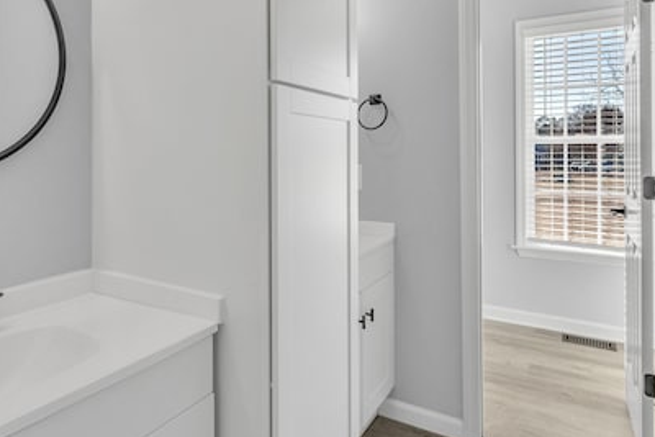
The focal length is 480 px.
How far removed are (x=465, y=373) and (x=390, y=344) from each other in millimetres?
352

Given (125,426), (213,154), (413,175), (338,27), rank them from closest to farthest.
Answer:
(125,426) < (213,154) < (338,27) < (413,175)

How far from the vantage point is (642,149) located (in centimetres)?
207

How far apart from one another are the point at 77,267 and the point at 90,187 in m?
0.25

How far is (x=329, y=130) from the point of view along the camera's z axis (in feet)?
4.58

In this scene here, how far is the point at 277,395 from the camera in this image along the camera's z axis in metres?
1.19

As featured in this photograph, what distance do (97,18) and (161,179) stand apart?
0.59m

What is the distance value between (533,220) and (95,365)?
144 inches

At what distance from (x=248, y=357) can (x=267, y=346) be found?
0.07 metres

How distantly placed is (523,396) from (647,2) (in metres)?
1.98

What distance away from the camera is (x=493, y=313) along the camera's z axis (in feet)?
13.2

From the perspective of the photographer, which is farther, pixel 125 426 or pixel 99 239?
pixel 99 239

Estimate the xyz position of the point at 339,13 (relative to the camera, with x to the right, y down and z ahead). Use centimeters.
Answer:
(3, -63, 142)

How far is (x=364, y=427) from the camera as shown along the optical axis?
2.15 meters

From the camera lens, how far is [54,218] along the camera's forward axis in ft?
4.42

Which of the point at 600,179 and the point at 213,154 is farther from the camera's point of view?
the point at 600,179

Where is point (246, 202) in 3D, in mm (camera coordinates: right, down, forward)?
(-200, -42, 1139)

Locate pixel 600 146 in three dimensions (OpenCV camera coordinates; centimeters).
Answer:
(202, -56, 374)

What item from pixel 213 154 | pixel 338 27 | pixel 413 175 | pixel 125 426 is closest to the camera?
pixel 125 426

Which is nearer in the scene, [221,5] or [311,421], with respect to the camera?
[221,5]

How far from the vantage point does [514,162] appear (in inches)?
153

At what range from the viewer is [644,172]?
6.78ft

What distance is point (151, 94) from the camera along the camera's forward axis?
1.27 m
